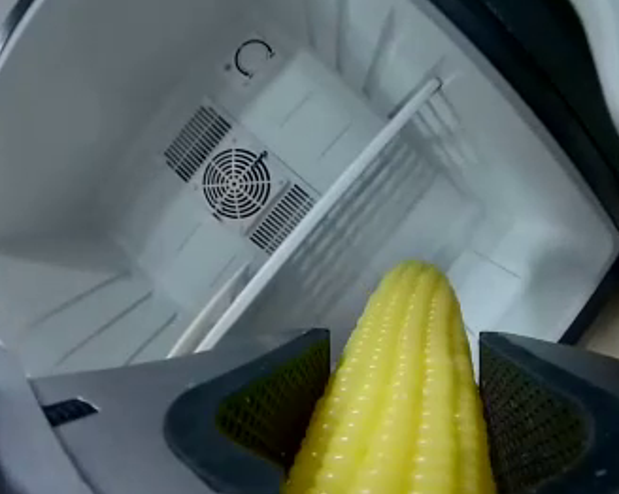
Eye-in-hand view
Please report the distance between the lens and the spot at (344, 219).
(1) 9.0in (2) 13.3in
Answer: (2)
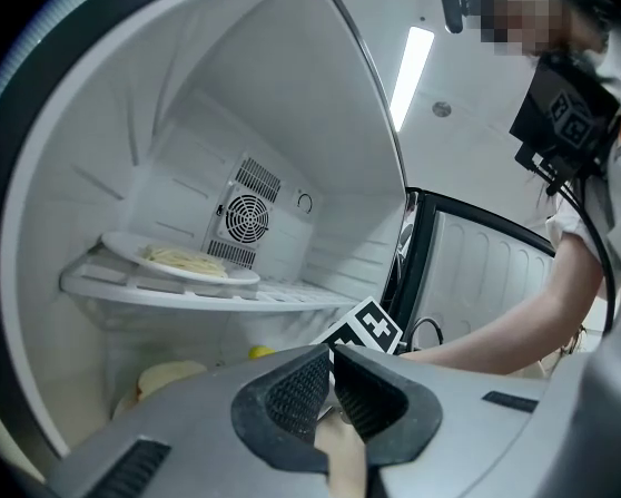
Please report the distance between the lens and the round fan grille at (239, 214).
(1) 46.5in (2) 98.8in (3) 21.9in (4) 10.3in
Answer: (4)
